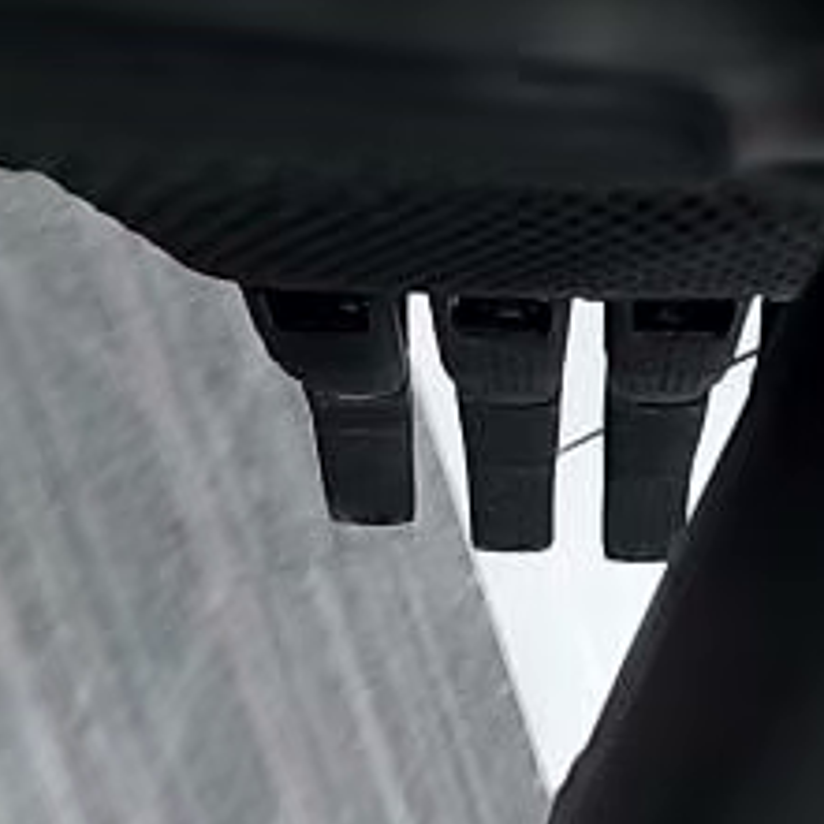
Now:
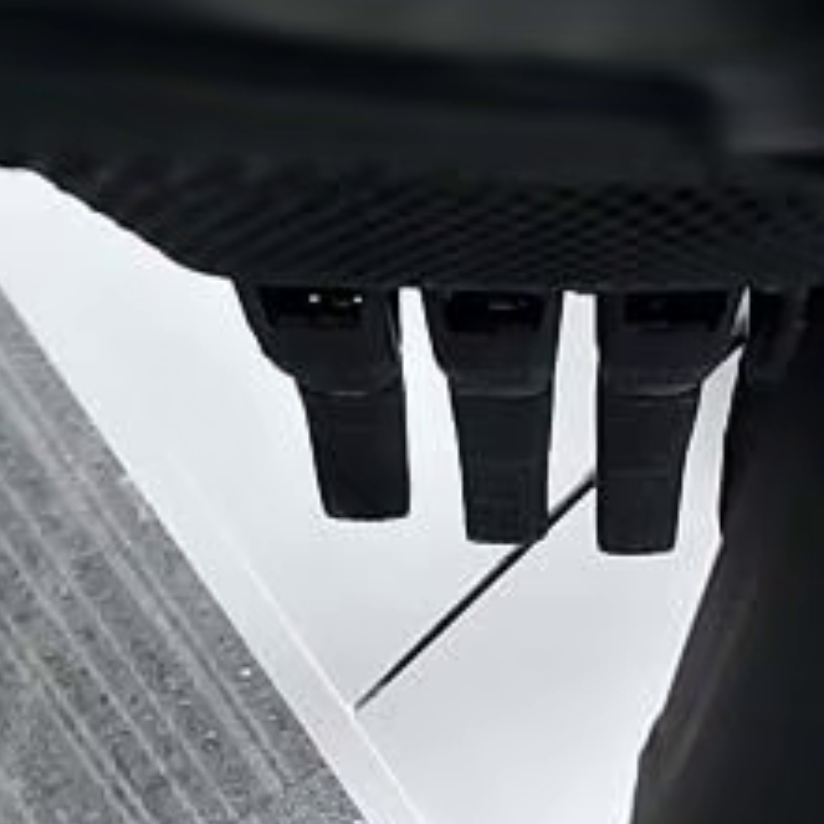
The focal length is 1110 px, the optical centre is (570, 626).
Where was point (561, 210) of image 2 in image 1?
on the gripper
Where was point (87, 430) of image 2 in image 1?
hidden
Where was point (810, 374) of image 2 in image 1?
on the gripper
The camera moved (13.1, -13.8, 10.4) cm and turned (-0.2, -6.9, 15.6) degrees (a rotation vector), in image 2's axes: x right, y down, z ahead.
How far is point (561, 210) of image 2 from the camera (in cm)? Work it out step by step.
Match in image 1: it moves with the camera, so can't triangulate
Depth ≈ 6.8 cm
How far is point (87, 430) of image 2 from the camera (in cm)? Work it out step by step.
Match in image 1: hidden, so can't triangulate
Depth ≈ 60.2 cm
